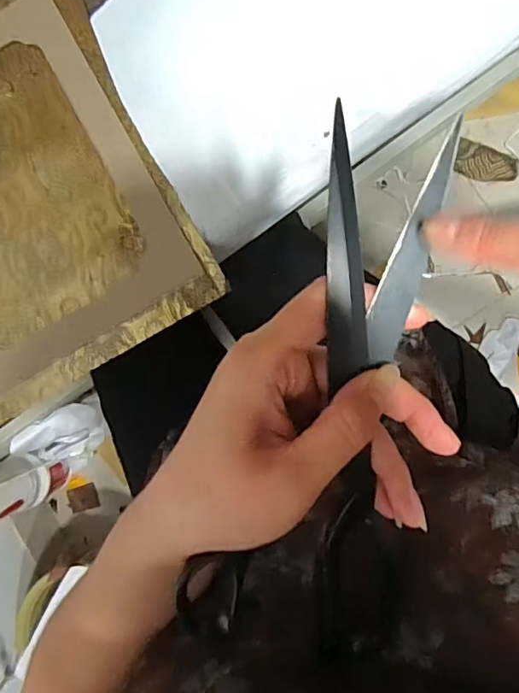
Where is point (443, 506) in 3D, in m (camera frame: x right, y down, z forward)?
(0.092, 0.077, 0.273)

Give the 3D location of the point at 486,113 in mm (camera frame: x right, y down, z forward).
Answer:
(438, -453, 971)

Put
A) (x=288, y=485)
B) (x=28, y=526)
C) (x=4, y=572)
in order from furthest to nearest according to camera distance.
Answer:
1. (x=28, y=526)
2. (x=4, y=572)
3. (x=288, y=485)

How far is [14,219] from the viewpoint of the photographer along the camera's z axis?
0.393 m

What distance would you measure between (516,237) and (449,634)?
0.171 m

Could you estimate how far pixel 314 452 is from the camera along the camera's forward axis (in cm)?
20.3

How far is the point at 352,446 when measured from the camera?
0.204 meters

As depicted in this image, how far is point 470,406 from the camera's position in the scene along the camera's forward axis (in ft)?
1.535

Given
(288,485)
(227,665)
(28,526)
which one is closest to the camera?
(288,485)

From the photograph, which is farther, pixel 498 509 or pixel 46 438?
pixel 46 438

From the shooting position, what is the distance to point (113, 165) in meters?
0.376

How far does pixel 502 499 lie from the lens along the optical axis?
263mm

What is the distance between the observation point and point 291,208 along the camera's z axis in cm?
38.4

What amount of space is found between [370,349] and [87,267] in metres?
0.250

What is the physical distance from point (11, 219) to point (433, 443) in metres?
0.339

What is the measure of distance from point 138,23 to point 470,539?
0.384 m

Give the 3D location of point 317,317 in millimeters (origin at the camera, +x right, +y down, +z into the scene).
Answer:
(23, -13, 209)

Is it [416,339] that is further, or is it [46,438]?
[46,438]

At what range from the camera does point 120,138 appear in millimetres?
371

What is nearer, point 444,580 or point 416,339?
point 444,580

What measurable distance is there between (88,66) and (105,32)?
0.088 feet

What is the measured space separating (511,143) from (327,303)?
0.978 metres

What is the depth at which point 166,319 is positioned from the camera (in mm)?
387
